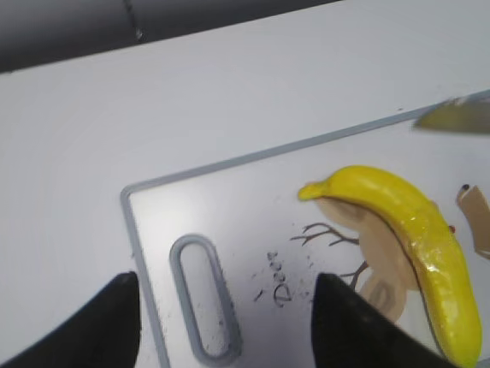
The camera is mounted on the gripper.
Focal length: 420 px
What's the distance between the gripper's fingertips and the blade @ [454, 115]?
Around 33.7 cm, I'd say.
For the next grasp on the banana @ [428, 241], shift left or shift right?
Confirmed: right.
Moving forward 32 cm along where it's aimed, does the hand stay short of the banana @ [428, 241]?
no
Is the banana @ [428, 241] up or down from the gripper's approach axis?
It's down.
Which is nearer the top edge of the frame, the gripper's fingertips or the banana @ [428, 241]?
The banana @ [428, 241] is closer to the top edge than the gripper's fingertips.
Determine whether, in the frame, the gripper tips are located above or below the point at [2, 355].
The gripper tips appear above the point at [2, 355] in the frame.
